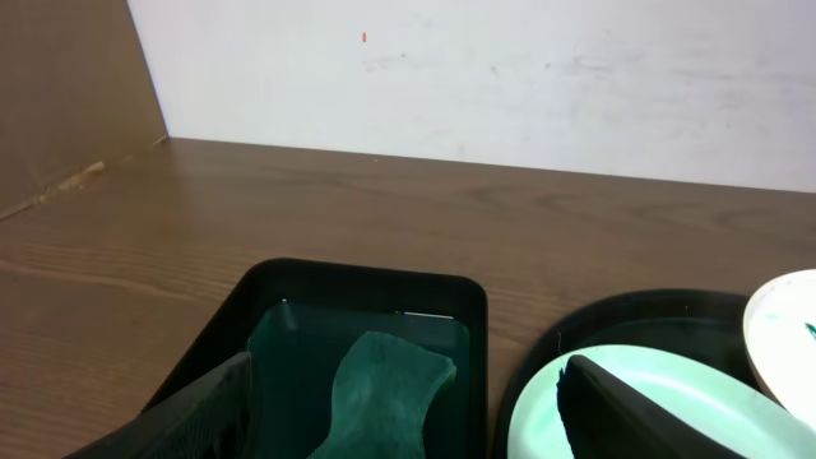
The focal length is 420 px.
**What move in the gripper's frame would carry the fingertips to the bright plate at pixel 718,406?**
19.7 cm to the right, then 14.4 cm down, then 11.5 cm forward

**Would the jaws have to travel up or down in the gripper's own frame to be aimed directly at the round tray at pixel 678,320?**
Down

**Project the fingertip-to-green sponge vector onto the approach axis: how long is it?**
11.9 cm

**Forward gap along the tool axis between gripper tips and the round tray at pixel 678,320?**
20.1 cm

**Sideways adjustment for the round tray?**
22.0 cm to the right

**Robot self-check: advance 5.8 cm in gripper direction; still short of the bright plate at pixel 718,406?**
Yep

